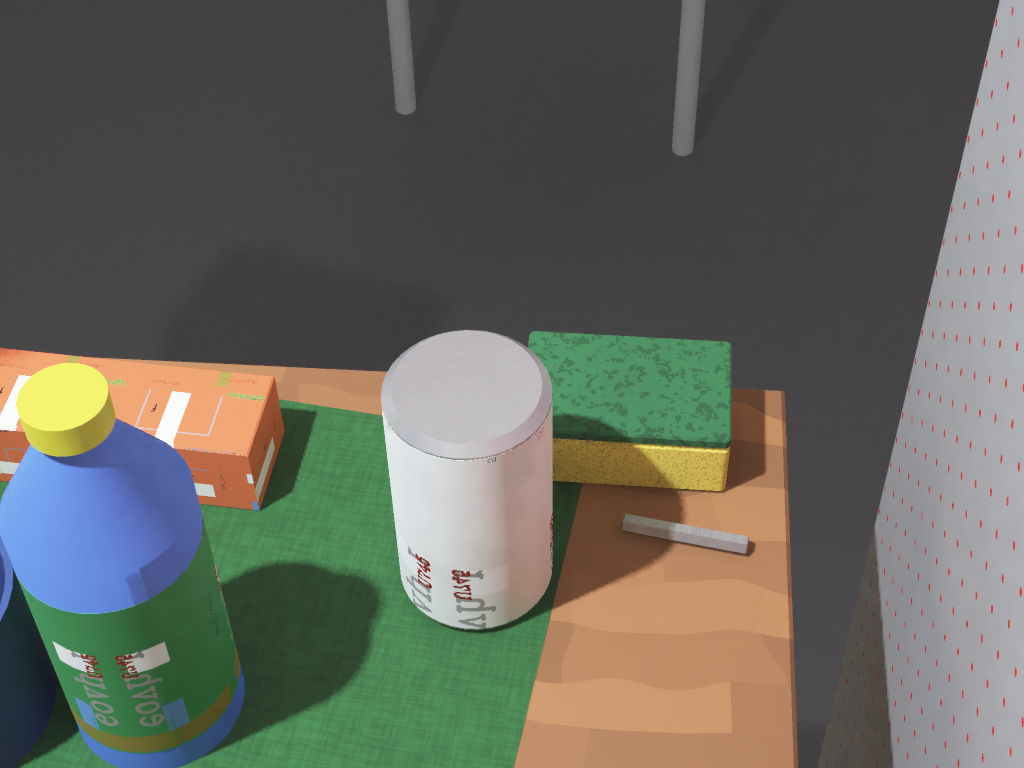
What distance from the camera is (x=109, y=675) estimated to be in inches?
24.31

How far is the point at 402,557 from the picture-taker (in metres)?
0.702

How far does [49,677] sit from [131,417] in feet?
0.399

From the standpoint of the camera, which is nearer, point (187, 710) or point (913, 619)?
point (187, 710)

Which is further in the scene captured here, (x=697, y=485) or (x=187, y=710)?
(x=697, y=485)

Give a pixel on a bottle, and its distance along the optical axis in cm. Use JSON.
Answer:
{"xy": [119, 576], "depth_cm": 57.5}

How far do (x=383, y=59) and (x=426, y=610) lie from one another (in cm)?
173.7

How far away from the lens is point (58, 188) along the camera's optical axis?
2.182 metres

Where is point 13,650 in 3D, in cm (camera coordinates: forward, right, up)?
(64.4, -19.1, -10.2)

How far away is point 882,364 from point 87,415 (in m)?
1.515

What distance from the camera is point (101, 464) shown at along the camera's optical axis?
1.850ft

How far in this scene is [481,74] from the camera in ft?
7.630

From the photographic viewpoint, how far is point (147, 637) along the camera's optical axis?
0.605 meters

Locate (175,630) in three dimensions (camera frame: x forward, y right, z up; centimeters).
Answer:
(61.2, -12.3, -9.0)

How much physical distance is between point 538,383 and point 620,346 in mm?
135

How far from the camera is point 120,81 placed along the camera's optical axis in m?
2.329

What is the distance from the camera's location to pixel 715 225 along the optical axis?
211.4 centimetres

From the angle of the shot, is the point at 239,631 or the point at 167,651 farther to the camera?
the point at 239,631
